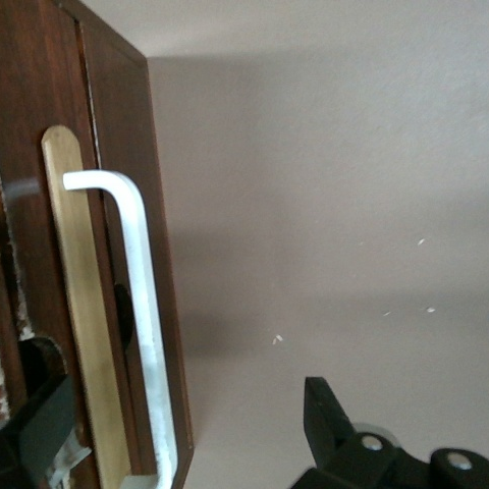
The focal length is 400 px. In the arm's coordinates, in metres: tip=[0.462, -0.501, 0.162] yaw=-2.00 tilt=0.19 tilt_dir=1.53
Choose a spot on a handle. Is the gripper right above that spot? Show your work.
Handle: pixel (150, 338)
Going straight down, the gripper lands at: (236, 290)
Gap right in the image ≈ -0.021 m
Gap up in the image ≈ 0.019 m, after correcting for the viewing angle (in raw pixels, the point is below the landing spot)
Image right, in the arm's axes = (cos(yaw), sin(yaw)) = (cos(-2.00), sin(-2.00)) = (-0.416, -0.909)
Image up, in the arm's axes = (-sin(yaw), cos(yaw)) = (0.909, -0.416)
Move = gap right * image right + gap up * image up = -0.021 * (-0.416, -0.909) + 0.019 * (0.909, -0.416) = (0.026, 0.011) m
Goal = tip + move = (0.462, -0.501) + (0.026, 0.011) = (0.488, -0.490) m
Length of the move = sqrt(0.026^2 + 0.011^2) = 0.028 m
Lined up (within 0.02 m)? 0.028 >= 0.02, so no
